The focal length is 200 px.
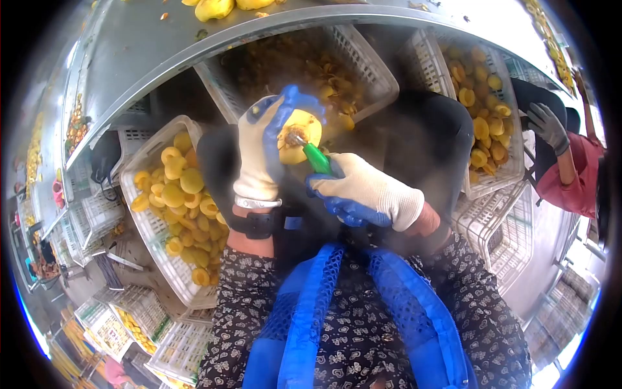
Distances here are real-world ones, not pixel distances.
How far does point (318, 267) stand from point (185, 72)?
3.004 feet

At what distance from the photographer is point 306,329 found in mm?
135

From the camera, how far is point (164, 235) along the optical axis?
1.797 ft

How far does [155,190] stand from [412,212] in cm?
59.2

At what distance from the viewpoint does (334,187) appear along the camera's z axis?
212mm

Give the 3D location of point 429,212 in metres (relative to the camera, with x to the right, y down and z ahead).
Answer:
(0.136, 0.013, 0.197)

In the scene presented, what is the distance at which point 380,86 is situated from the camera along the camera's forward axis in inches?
15.82

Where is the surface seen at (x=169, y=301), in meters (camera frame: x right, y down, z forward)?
(-0.853, 0.610, 0.877)

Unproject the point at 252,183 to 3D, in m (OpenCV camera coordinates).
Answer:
(-0.067, -0.021, 0.232)

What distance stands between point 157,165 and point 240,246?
55.1cm

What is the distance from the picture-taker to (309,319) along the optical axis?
148mm

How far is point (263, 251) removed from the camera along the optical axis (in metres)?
0.268

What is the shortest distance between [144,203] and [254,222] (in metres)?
0.490

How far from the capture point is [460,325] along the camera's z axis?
14.4 cm

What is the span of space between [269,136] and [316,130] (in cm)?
6.6

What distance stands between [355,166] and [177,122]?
432mm

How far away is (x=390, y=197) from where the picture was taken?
19.8cm

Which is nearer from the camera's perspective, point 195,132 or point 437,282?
point 437,282

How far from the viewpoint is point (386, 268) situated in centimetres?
19.1
